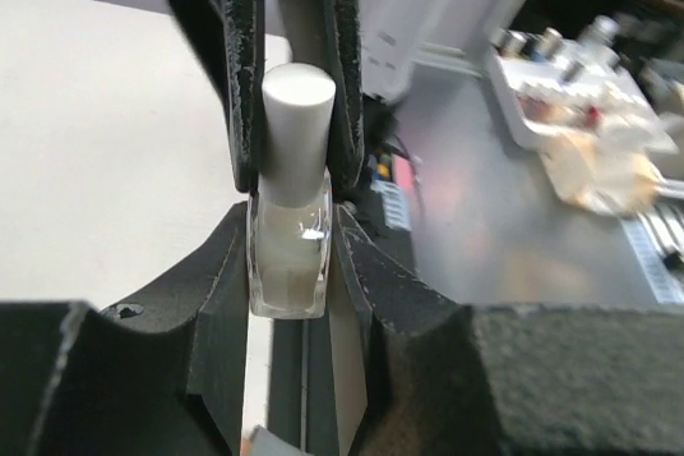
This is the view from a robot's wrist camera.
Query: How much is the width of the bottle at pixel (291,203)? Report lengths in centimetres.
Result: Around 1.8 cm
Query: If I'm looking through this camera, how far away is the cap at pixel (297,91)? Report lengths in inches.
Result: Around 4.1 in
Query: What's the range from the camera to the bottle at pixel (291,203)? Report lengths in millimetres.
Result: Around 118 mm
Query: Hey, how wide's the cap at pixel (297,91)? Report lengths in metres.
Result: Around 0.013 m
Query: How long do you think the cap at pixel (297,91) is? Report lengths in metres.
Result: Around 0.033 m
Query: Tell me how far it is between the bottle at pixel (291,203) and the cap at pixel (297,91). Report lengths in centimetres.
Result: Around 2.9 cm
